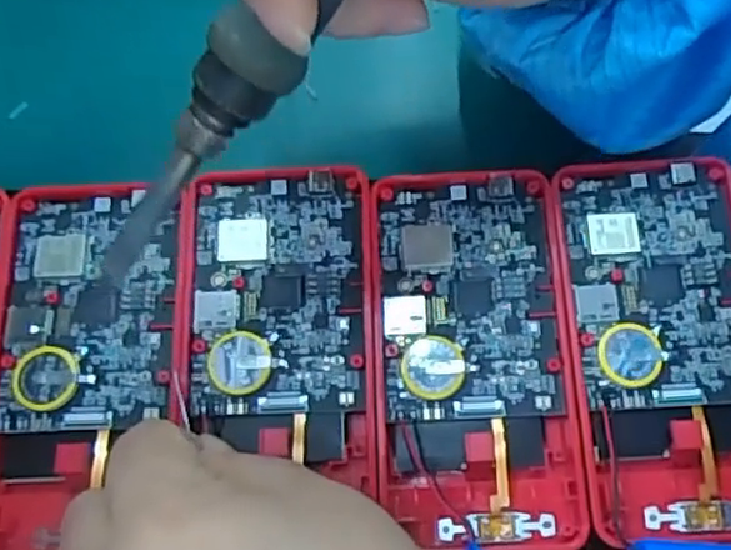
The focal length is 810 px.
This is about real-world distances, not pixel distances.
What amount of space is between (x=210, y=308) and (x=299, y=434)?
0.051 meters

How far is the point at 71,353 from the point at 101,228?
0.044 m

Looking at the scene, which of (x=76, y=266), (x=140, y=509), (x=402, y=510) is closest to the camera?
(x=140, y=509)

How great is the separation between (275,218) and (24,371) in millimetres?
95

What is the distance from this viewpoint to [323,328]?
267 mm

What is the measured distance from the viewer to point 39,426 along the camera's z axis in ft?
0.866

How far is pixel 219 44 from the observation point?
0.180 meters

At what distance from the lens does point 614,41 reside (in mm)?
241

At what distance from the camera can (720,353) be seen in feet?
0.839

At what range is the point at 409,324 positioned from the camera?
0.871 ft

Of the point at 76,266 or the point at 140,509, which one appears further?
the point at 76,266

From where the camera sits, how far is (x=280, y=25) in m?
0.166

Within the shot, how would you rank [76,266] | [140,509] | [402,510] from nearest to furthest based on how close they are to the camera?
[140,509], [402,510], [76,266]

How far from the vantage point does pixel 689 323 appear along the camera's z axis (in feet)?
0.850

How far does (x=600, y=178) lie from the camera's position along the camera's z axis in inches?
10.88

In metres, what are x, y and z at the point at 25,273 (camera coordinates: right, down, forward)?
(-0.115, -0.001, 0.280)

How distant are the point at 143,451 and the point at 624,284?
0.517ft

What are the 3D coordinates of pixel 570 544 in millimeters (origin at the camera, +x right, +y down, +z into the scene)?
(61, 79, 240)

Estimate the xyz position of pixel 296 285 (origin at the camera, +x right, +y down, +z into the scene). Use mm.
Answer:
(-23, 3, 271)

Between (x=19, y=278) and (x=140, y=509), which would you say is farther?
(x=19, y=278)

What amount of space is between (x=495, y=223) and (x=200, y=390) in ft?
0.369

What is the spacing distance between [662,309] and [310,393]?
0.387 feet
